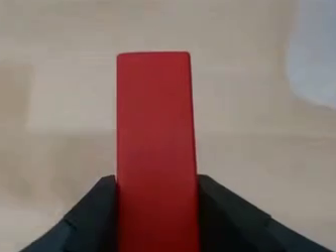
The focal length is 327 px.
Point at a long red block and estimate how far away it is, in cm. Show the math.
Position in the image: (154, 153)
Edges: (116, 176), (195, 175)
Apparent size = √((195 − 116)² + (176 − 175)²) = 79 px
Real size ≈ 2.3 cm
Distance from the camera = focal length × real size ÷ apparent size = 327 × 2.3 ÷ 79 = 9.5 cm
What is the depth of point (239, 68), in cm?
20.6
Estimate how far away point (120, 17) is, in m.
0.222
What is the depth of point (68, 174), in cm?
20.4
